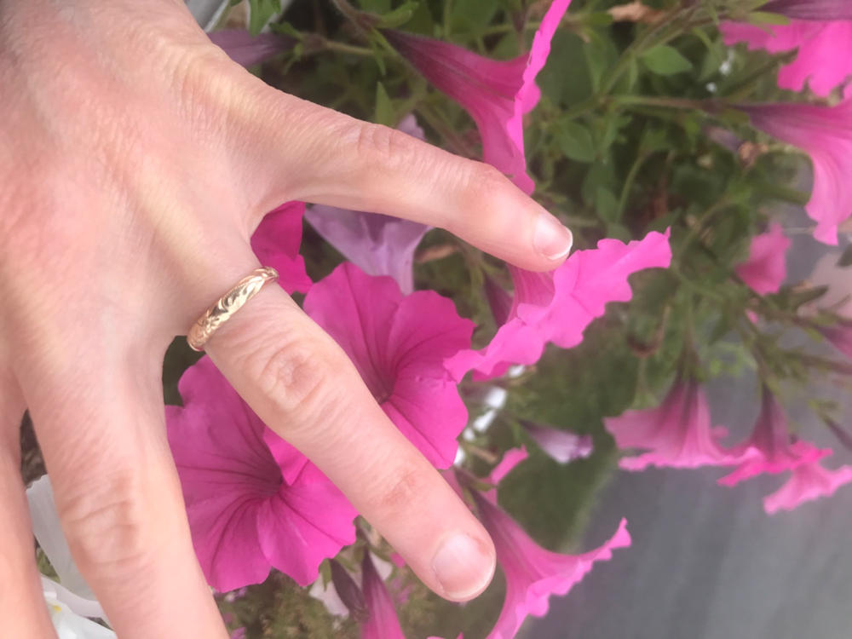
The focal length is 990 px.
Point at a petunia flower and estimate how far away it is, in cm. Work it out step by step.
Position in the image: (250, 490)
Endpoints: (180, 381), (309, 582)
Size in the image = √((309 − 180)² + (582 − 381)²) = 239 px
Real size ≈ 5.1 cm
Depth = focal length × real size ÷ size in the image = 990 × 5.1 ÷ 239 = 21.1 cm
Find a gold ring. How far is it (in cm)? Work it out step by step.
Position in the image: (228, 306)
Endpoints: (189, 342), (270, 267)
Size in the image = √((270 − 189)² + (342 − 267)²) = 110 px
Real size ≈ 2.2 cm
Depth = focal length × real size ÷ size in the image = 990 × 2.2 ÷ 110 = 19.8 cm
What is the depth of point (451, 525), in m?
0.193
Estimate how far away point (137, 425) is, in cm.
19.0
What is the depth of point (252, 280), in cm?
19.4
